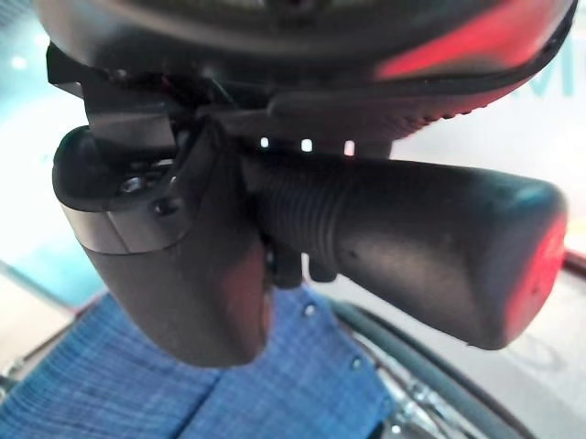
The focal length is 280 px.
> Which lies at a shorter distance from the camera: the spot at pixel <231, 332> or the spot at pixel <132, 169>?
spot at pixel <132, 169>
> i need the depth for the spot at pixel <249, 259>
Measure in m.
0.078
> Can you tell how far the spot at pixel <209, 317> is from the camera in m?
0.072
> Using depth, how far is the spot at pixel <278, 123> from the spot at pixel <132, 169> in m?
0.032
